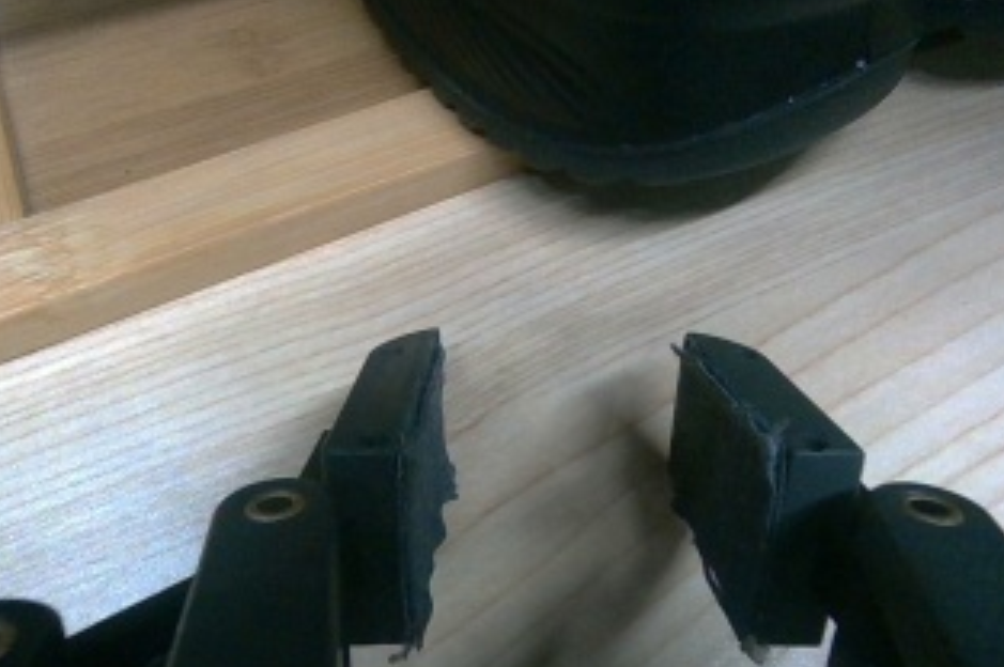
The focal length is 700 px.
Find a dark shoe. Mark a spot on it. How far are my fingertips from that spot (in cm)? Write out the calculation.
Where the fingertips would meet: at (556, 418), depth ≈ 11.4 cm
Dark shoe: at (639, 84), depth ≈ 10.1 cm
Forward = object depth - fingertip depth = 10.1 - 11.4 = -1.3 cm
Right of the fingertips ≈ 1.1 cm
Down from the fingertips ≈ -4.9 cm
Distance = √(forward² + right² + down²) = √((-1.3)² + 1.1² + (-4.9)²) = 5.2 cm
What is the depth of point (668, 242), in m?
0.133
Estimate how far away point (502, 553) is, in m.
0.103
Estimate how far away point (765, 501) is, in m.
0.070
